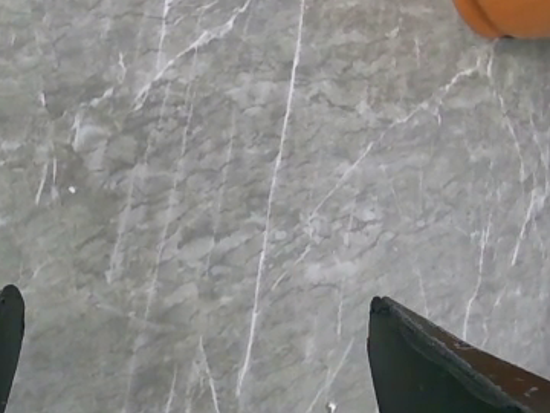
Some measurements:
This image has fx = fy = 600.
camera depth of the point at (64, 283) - 340 millimetres.
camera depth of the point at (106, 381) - 348 millimetres.
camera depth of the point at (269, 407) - 411 millimetres.
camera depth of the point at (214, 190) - 404 millimetres.
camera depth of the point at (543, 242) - 606 millimetres.
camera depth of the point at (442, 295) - 519 millimetres.
